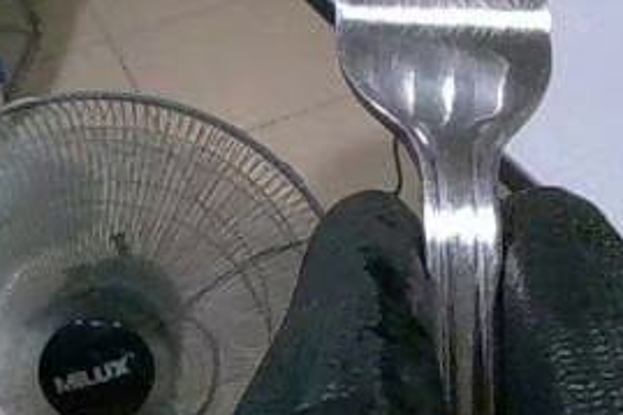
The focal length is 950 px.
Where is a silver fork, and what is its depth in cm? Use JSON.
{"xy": [441, 28], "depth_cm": 11.1}
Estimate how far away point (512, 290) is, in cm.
8.1
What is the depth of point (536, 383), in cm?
6.8
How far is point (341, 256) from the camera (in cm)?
7.9
